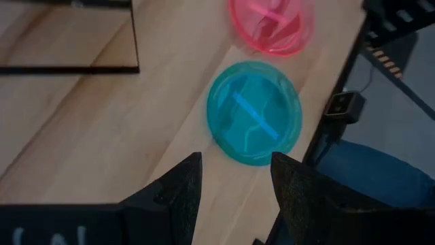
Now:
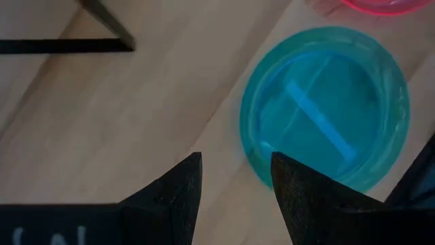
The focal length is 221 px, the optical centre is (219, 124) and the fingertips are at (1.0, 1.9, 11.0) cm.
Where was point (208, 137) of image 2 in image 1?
[186, 128]
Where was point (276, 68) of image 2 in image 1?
[225, 82]
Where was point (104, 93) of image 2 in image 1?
[118, 100]
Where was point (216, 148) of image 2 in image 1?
[191, 134]
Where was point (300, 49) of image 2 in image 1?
[238, 72]
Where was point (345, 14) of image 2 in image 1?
[260, 55]
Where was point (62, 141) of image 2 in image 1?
[88, 133]
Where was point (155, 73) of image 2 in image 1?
[153, 87]
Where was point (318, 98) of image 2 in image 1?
[251, 101]
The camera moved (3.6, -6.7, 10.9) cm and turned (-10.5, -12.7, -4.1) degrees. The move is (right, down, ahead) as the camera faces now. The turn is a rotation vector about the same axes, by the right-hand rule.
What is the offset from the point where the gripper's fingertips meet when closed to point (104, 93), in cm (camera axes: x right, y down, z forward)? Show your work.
In image 1: (118, 100)
Lens distortion: small
With the camera's turn undone = (118, 100) rotated by (10.5, 12.7, 4.1) degrees = (173, 56)
Disparity in x = 173 - 104 = 69 px
Pixels from centre = 173 - 219 = -46 px
Depth = (focal length * move right - pixels from centre * move ahead) / disparity = (221 * 3.6 - (-46) * 10.9) / 69 = (795.6 - (-501.4)) / 69 = 1297 / 69 = 18.8 cm
Right of the camera = (x - centre x) * depth / focal length = (104 - 219) * 18.8 / 221 = -9.8 cm
Down from the camera = (y - centre y) * depth / focal length = (93 - 124) * 18.8 / 221 = -2.6 cm
Offset = (right, down, depth) - fingertips = (-9.8, -2.6, 18.8) - (1.0, 1.9, 11.0) = (-10.8, -4.5, 7.8) cm
Between the fingers? no
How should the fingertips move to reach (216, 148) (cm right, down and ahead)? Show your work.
In image 1: (191, 134)
Lens distortion: small
With the camera's turn undone = (191, 134) rotated by (10.5, 12.7, 4.1) degrees = (241, 93)
Disparity in y = 93 - 148 = -55 px
Pixels from centre = 93 - 124 = -31 px
Depth = (focal length * move down - pixels from centre * move ahead) / disparity = (221 * (-6.7) - (-31) * 10.9) / (-55) = (-1480.7 - (-337.9)) / (-55) = -1142.8 / (-55) = 20.8 cm
Right of the camera = (x - centre x) * depth / focal length = (216 - 219) * 20.8 / 221 = -0.3 cm
Down from the camera = (y - centre y) * depth / focal length = (148 - 124) * 20.8 / 221 = 2.3 cm
Offset = (right, down, depth) - fingertips = (-0.3, 2.3, 20.8) - (1.0, 1.9, 11.0) = (-1.3, 0.4, 9.8) cm
Between the fingers? no
